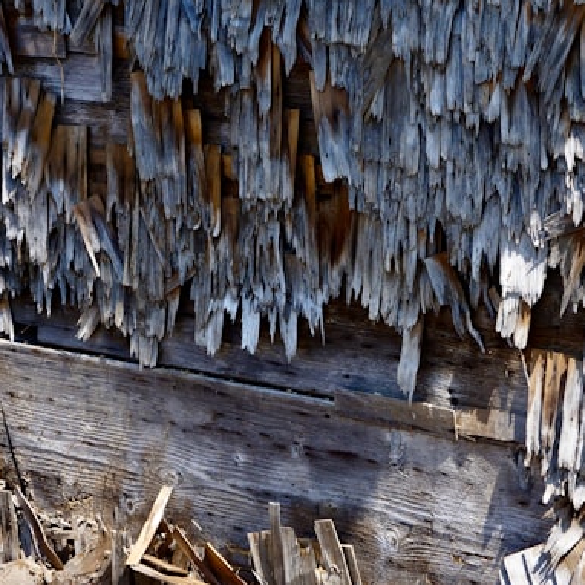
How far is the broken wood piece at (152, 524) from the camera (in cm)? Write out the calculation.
Edges: (171, 484), (130, 566)
Physical size ≈ 24.2 cm
Apparent size = √((171 − 130)² + (566 − 484)²) = 92 px
Focal length ≈ 1370 px
Depth = focal length × physical size ÷ apparent size = 1370 × 24.2 ÷ 92 = 360.4 cm
